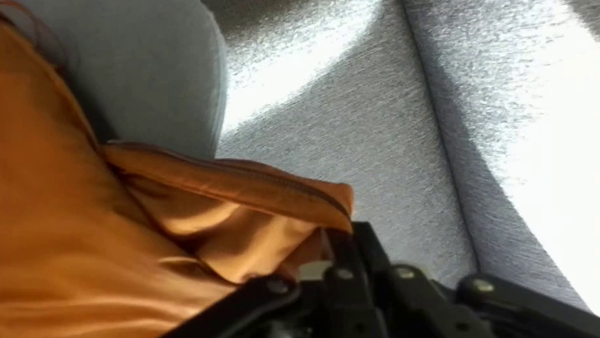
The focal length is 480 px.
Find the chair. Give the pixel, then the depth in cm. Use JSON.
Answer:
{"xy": [152, 60], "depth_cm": 31.2}

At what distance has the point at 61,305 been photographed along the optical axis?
24.4 cm

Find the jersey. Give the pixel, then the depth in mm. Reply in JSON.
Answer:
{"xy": [9, 183], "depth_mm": 263}

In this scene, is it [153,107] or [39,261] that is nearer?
[39,261]

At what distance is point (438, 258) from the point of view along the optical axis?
3.215ft

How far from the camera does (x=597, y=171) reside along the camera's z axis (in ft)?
2.246

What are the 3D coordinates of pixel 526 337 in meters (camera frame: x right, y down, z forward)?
(0.053, 0.040, 0.114)

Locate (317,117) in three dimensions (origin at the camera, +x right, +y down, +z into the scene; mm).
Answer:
(28, -84, 795)

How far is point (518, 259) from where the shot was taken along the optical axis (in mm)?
893

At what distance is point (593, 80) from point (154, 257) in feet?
1.989

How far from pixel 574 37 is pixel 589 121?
116 millimetres

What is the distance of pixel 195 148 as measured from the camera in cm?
30.1

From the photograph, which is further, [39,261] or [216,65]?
[216,65]

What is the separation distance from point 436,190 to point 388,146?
5.89 inches

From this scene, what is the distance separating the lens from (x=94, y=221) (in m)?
0.255

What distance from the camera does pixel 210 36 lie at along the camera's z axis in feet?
0.996

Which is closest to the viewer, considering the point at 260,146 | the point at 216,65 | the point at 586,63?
the point at 216,65

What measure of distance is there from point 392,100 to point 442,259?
35.9 centimetres

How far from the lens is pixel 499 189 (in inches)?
32.77
